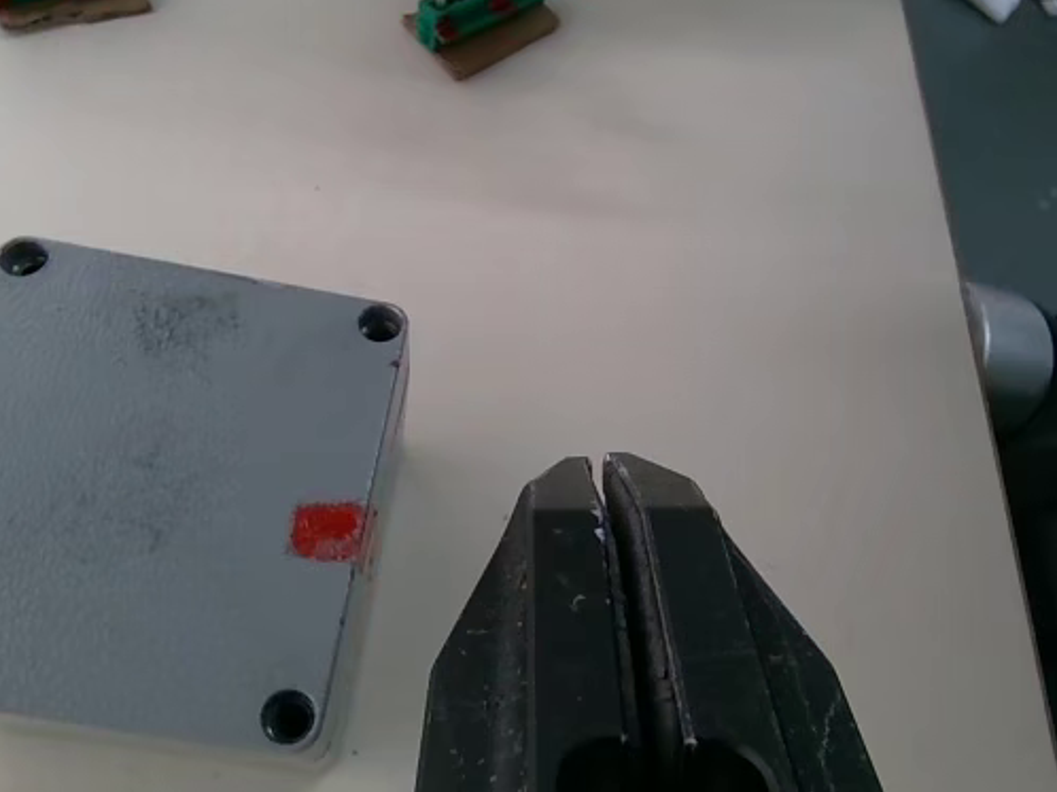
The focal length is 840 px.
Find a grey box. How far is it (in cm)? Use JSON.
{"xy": [119, 529], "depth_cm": 12.4}
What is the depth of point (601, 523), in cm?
7.7
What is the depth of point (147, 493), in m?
0.127
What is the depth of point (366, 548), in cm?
13.7
